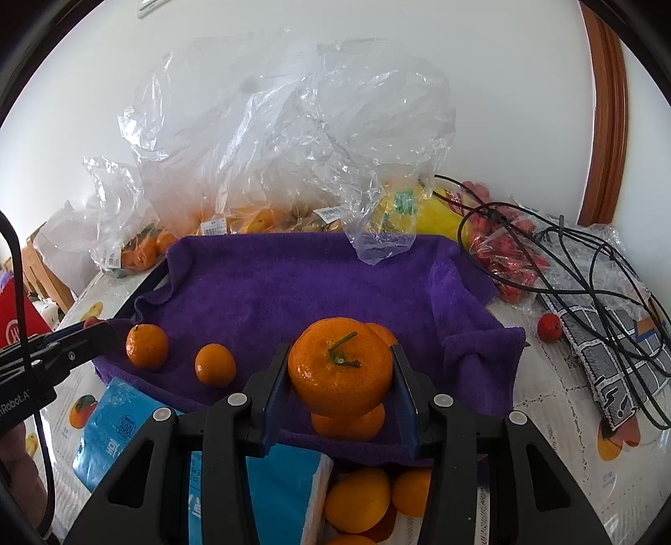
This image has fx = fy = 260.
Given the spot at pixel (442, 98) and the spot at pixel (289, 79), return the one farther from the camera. The spot at pixel (289, 79)
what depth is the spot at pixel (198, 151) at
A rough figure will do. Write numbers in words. Twenty-one centimetres
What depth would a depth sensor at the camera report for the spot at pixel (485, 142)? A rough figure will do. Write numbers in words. Thirty-one centimetres
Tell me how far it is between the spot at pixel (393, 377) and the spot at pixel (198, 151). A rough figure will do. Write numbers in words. Twenty-six centimetres
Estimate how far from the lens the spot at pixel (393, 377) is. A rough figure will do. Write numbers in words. Ten centimetres
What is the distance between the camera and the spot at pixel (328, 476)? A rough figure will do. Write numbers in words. Ten centimetres
